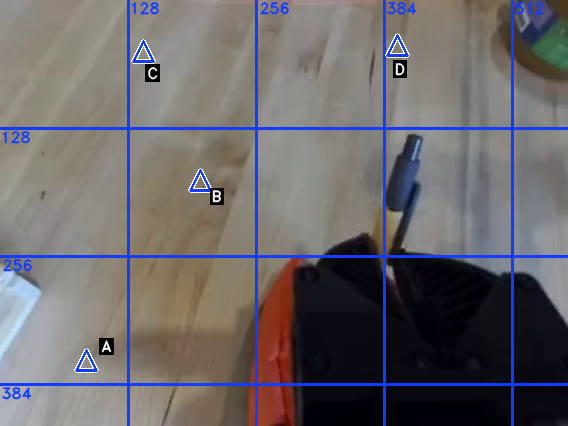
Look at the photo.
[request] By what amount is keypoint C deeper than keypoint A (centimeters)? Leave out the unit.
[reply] 13.6
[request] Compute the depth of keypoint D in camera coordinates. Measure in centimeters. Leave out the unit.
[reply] 53.0
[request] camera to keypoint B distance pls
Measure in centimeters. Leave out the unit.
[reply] 41.1
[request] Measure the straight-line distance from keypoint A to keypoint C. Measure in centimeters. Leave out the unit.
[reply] 31.8
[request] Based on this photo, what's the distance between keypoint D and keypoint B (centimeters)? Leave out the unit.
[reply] 30.4
